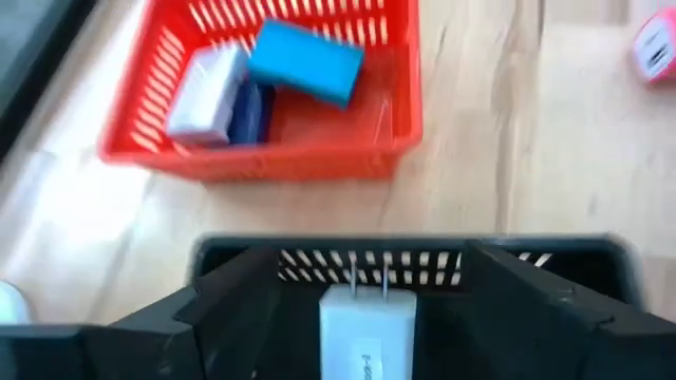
* **Vertical direction from the gripper axis to the white charger at (367, 327) in wrist view:** Down.
* **forward reach from the jaw tips to the white charger at (367, 327):** 0.008 meters.
